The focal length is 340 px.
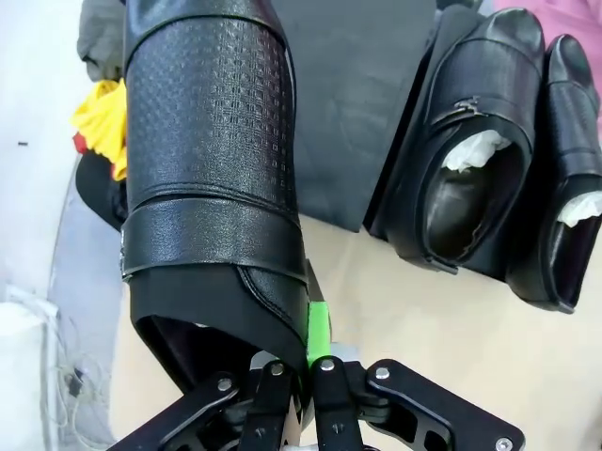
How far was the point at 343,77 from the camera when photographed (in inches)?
11.27

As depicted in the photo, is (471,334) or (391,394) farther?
(471,334)

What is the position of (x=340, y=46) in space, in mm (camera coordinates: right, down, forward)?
(35, -168, 278)

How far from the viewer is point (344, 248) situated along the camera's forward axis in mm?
380

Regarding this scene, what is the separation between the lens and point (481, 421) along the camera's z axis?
71 mm

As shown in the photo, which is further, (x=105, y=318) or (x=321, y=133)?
(x=105, y=318)

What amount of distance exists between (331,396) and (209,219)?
0.211 feet

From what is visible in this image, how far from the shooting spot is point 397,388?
9.0 cm

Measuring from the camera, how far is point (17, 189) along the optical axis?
1.289m

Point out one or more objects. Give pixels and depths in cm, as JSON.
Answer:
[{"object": "shoe", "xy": [212, 169], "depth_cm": 10.7}, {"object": "stand", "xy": [357, 95], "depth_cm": 28.9}]

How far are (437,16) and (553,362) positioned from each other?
1.573 ft

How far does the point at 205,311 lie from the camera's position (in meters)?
0.098

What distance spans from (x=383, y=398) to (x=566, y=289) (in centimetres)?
25.2

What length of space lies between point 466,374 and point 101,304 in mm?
1416

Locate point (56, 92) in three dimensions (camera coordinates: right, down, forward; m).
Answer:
(-1.220, -0.688, 1.284)

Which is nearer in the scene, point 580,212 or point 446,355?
point 580,212

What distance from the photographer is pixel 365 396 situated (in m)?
0.093

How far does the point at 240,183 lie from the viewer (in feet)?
0.356
